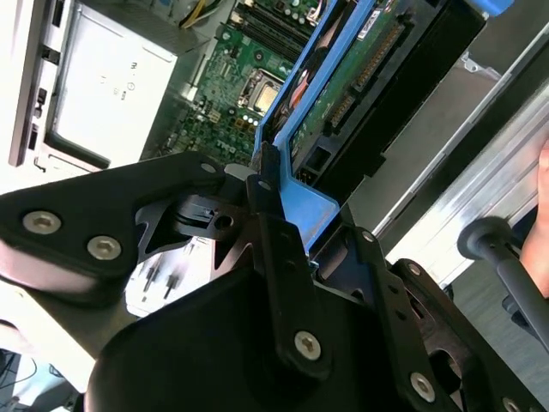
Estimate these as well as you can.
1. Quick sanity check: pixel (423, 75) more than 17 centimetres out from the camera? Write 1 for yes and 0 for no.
0
